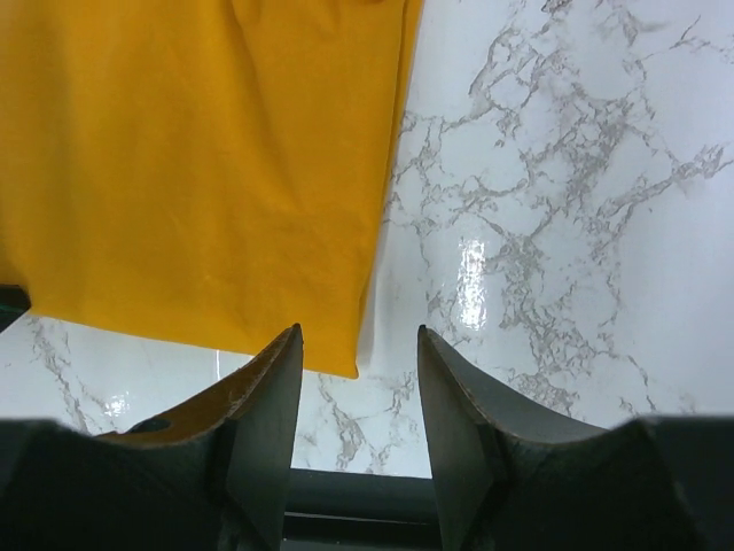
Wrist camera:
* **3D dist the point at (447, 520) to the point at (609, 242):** 159 millimetres
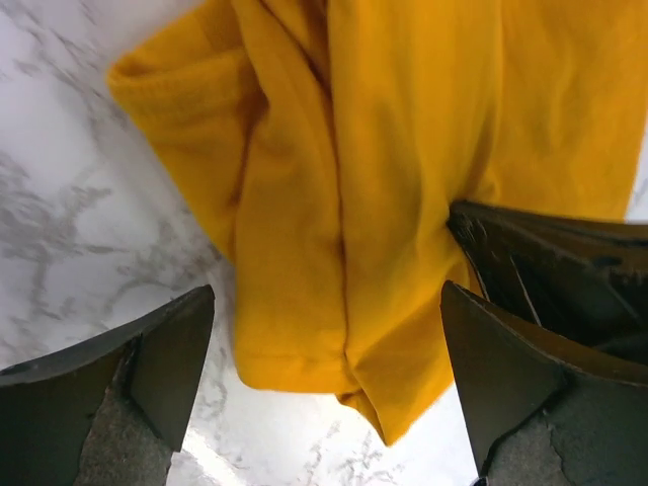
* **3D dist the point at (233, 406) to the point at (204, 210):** 94 millimetres
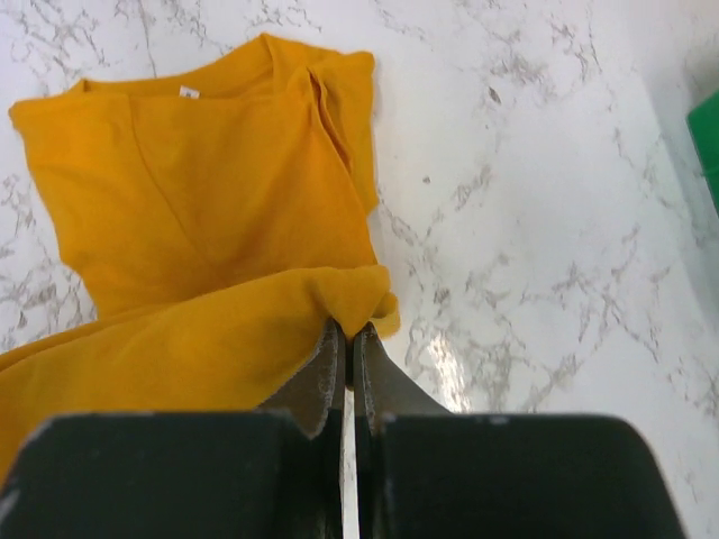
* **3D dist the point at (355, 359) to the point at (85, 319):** 274 millimetres
